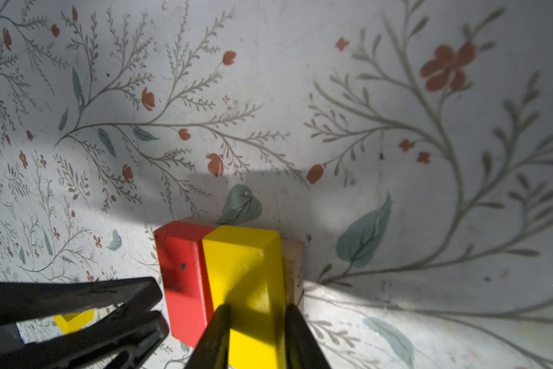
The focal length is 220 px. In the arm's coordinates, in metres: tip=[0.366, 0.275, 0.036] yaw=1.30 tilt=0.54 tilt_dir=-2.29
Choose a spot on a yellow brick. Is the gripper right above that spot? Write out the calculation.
Yellow brick: at (244, 268)
Going straight down, the gripper lands at: (256, 316)
Offset right in the picture ≈ -0.002 m
Offset up in the picture ≈ 0.024 m
Picture right, in the arm's axes = (cos(yaw), sin(yaw)) = (cos(1.30), sin(1.30)) = (0.267, 0.964)
Picture up, in the arm's axes = (-sin(yaw), cos(yaw)) = (-0.964, 0.267)
Move = offset right · picture right + offset up · picture up = -0.002 · (0.267, 0.964) + 0.024 · (-0.964, 0.267) = (-0.024, 0.004) m
Goal = tip + move = (0.366, 0.275) + (-0.024, 0.004) = (0.342, 0.279) m
Length of the move = √((-0.024)² + 0.004²) = 0.024 m
Lined up (within 0.02 m)? 0.024 ≥ 0.02, so no
